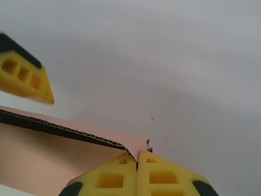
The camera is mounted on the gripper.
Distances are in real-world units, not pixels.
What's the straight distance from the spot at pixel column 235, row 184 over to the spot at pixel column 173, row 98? Best guess: 4.5in.
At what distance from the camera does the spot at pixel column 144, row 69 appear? 10.1in.
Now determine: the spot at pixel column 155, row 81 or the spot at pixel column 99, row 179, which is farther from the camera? The spot at pixel column 155, row 81, I'd say.
